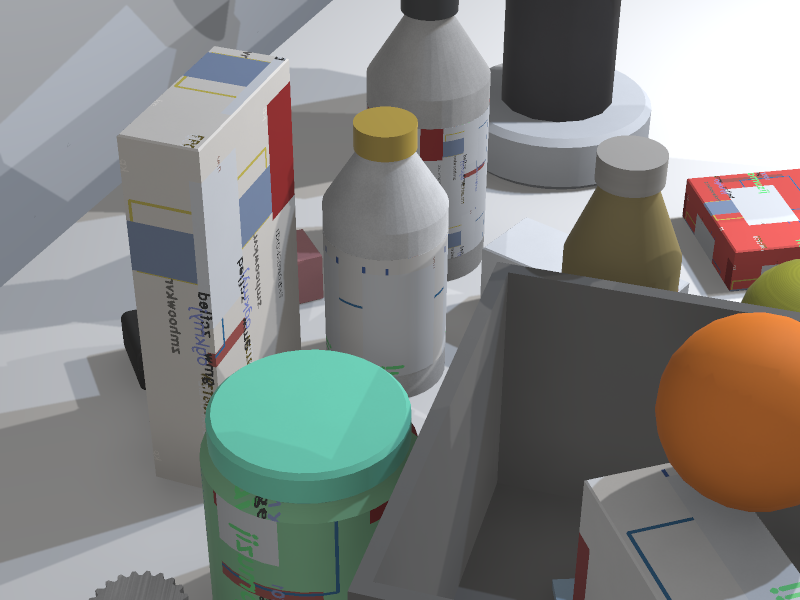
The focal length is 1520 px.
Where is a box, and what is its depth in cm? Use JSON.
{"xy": [210, 239], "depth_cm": 62.4}
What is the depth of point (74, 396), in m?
0.760
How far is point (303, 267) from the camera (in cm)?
81.3
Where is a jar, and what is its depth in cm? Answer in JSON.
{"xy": [299, 472], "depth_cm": 55.3}
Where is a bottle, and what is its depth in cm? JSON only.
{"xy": [387, 253], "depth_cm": 70.8}
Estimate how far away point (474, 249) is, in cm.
84.7
